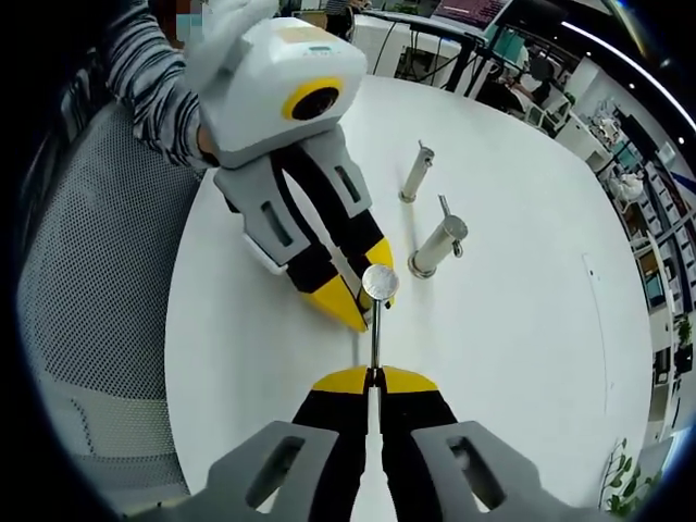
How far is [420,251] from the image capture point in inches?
7.18

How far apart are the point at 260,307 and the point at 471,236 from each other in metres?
0.214

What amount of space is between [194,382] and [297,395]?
0.289ft

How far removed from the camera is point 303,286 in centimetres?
12.3

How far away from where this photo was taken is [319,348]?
160 millimetres

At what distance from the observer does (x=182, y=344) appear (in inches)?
5.46

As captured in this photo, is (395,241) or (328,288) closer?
(328,288)

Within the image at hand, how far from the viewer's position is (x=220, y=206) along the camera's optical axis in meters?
0.195

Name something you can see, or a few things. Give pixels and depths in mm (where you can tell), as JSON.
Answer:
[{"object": "thin cotter pin", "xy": [375, 327], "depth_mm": 124}, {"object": "mesh chair", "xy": [99, 315]}]

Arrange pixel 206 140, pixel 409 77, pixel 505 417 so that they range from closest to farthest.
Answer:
pixel 206 140 < pixel 505 417 < pixel 409 77

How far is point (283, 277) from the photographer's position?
6.98 inches

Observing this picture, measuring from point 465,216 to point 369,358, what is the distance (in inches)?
7.15

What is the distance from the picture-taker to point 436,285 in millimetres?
195

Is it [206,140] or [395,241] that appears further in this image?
[395,241]

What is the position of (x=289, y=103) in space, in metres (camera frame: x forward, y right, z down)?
(0.069, -0.028, -0.062)

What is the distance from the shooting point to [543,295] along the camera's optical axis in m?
0.213

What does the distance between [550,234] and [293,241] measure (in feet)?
1.167

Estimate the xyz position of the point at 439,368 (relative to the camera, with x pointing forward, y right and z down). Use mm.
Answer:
(166, 63, 83)
